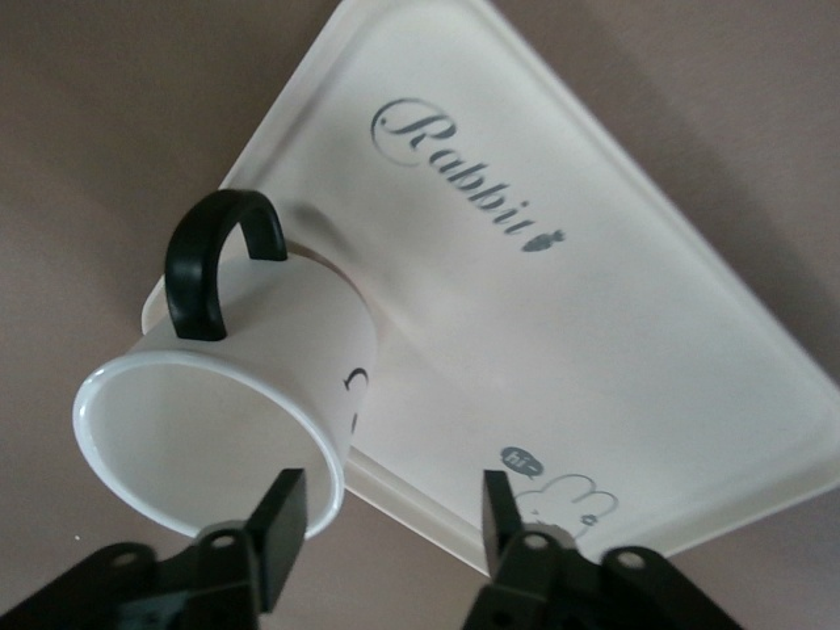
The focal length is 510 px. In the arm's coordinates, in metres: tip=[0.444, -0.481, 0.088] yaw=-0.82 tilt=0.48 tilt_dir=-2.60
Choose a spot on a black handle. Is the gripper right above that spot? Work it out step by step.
Black handle: at (200, 236)
Spot straight below the gripper: (422, 351)
Error right in the picture ≈ -0.059 m
Error up in the picture ≈ 0.082 m
Picture right, in the arm's axes = (cos(yaw), sin(yaw)) = (cos(-0.82), sin(-0.82)) = (0.682, -0.731)
Picture up, in the arm's axes = (-sin(yaw), cos(yaw)) = (0.731, 0.682)
Move = error right × picture right + error up × picture up = -0.059 × (0.682, -0.731) + 0.082 × (0.731, 0.682) = (0.020, 0.099) m
Target = tip + move = (0.444, -0.481) + (0.020, 0.099) = (0.464, -0.382) m
Length of the move = √(0.020² + 0.099²) = 0.101 m
Lined up (within 0.02 m)? 0.101 ≥ 0.02, so no
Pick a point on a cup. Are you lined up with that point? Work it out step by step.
Cup: at (188, 423)
Spot straight below the gripper: (422, 351)
Error right in the picture ≈ -0.092 m
Error up in the picture ≈ -0.007 m
Picture right, in the arm's axes = (cos(yaw), sin(yaw)) = (cos(-0.82), sin(-0.82)) = (0.682, -0.731)
Picture up, in the arm's axes = (-sin(yaw), cos(yaw)) = (0.731, 0.682)
Move = error right × picture right + error up × picture up = -0.092 × (0.682, -0.731) + (-0.007) × (0.731, 0.682) = (-0.068, 0.062) m
Target = tip + move = (0.444, -0.481) + (-0.068, 0.062) = (0.376, -0.419) m
Length of the move = √((-0.068)² + 0.062²) = 0.092 m
Lined up (within 0.02 m)? 0.092 ≥ 0.02, so no
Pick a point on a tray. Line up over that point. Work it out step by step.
Tray: at (572, 347)
Spot straight below the gripper: (422, 351)
Error right in the picture ≈ 0.069 m
Error up in the picture ≈ 0.007 m
Picture right, in the arm's axes = (cos(yaw), sin(yaw)) = (cos(-0.82), sin(-0.82)) = (0.682, -0.731)
Picture up, in the arm's axes = (-sin(yaw), cos(yaw)) = (0.731, 0.682)
Move = error right × picture right + error up × picture up = 0.069 × (0.682, -0.731) + 0.007 × (0.731, 0.682) = (0.052, -0.046) m
Target = tip + move = (0.444, -0.481) + (0.052, -0.046) = (0.496, -0.527) m
Length of the move = √(0.052² + (-0.046)²) = 0.069 m
Lined up before moving (within 0.02 m)? 0.069 ≥ 0.02, so no
